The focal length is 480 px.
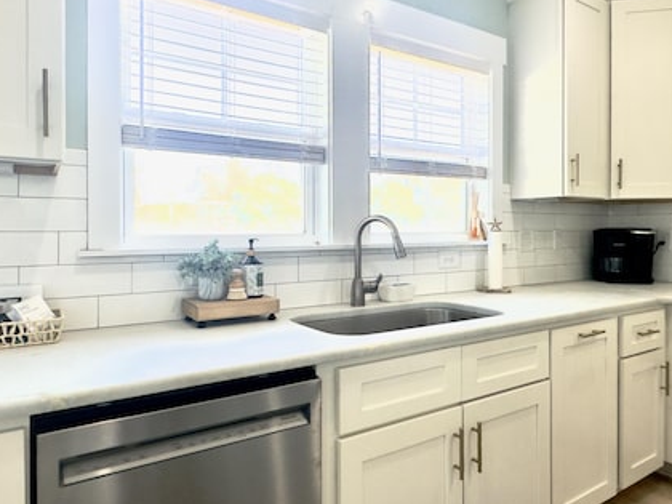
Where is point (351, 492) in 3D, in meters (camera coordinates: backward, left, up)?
(-1.35, -0.04, -0.66)

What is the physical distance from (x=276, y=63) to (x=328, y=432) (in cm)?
136

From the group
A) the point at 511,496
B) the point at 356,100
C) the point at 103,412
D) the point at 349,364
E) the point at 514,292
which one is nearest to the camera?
the point at 103,412

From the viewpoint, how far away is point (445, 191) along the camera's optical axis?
243 centimetres

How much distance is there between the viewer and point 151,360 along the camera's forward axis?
118 centimetres

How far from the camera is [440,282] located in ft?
7.57

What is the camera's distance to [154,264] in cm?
163

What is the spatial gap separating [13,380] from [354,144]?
56.5 inches

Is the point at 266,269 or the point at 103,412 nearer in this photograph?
the point at 103,412

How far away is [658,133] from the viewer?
242cm

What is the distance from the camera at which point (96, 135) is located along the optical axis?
1520 mm

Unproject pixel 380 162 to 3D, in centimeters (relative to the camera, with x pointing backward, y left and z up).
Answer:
(-214, -20, 41)

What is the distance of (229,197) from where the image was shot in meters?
1.82

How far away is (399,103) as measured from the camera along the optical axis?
2193 mm

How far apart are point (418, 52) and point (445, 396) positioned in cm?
156

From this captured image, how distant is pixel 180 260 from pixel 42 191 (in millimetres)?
454

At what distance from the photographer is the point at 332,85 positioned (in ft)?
6.38

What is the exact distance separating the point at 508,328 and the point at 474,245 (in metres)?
0.81

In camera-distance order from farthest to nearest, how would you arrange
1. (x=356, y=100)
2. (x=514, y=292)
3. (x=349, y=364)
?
(x=514, y=292)
(x=356, y=100)
(x=349, y=364)

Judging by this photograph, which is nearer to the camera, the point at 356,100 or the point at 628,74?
the point at 356,100

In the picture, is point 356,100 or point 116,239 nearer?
point 116,239

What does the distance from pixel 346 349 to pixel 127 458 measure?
56 centimetres

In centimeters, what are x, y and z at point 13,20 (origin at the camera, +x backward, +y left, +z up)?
(-112, 75, 55)
